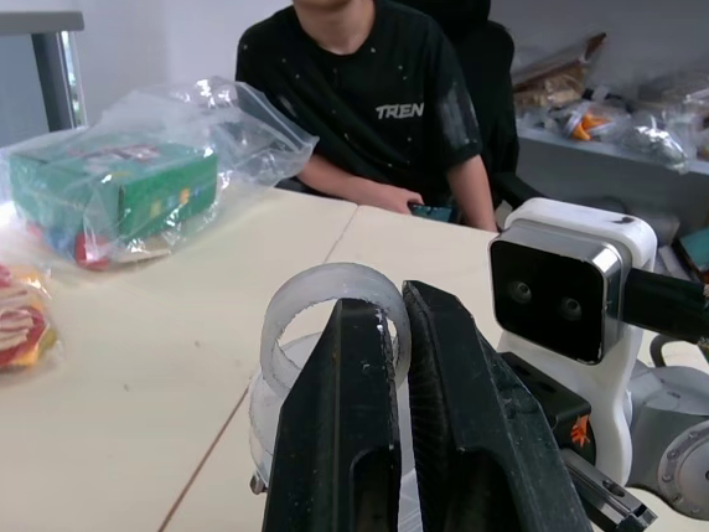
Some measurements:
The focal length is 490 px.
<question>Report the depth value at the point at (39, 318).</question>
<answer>About 13.2 inches</answer>
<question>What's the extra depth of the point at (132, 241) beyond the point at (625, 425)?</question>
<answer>About 11.5 inches</answer>
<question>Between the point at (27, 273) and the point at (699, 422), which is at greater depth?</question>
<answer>The point at (27, 273)</answer>
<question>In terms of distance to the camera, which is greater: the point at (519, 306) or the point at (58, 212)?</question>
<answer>The point at (58, 212)</answer>
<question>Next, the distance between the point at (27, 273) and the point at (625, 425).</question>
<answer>About 16.5 inches</answer>
